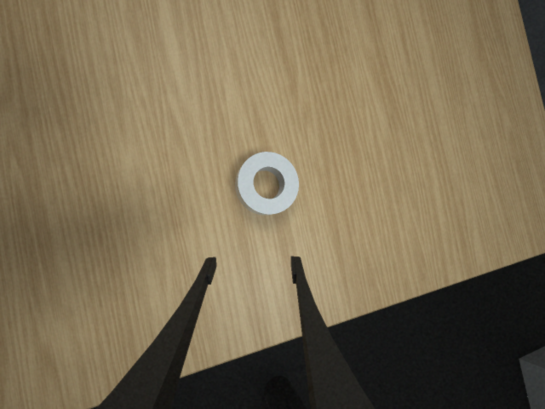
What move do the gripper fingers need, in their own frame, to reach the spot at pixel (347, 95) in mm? 98 mm to the right, 74 mm up, 238 mm forward
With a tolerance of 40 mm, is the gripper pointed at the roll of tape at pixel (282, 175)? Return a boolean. true
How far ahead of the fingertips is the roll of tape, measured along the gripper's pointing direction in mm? about 157 mm
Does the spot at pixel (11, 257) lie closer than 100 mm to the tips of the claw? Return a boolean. false
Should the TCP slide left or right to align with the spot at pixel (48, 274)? left
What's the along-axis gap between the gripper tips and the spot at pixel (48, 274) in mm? about 83 mm
